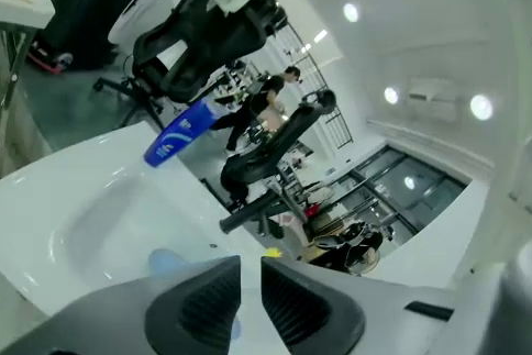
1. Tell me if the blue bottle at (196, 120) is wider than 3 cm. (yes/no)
Yes
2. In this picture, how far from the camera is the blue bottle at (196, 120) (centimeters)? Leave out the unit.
29.3
